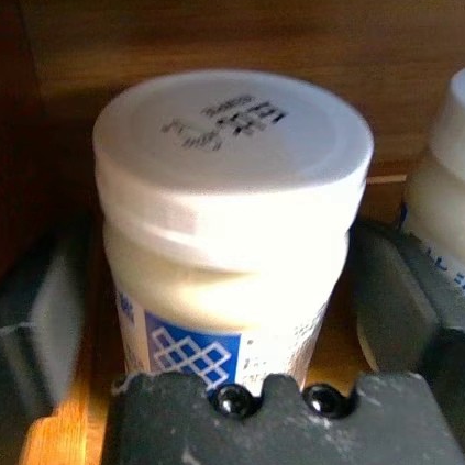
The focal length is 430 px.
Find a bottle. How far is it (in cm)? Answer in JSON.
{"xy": [232, 214], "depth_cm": 6.5}
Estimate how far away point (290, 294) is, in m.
0.08
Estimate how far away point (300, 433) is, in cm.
5.6
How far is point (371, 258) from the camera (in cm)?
9.4
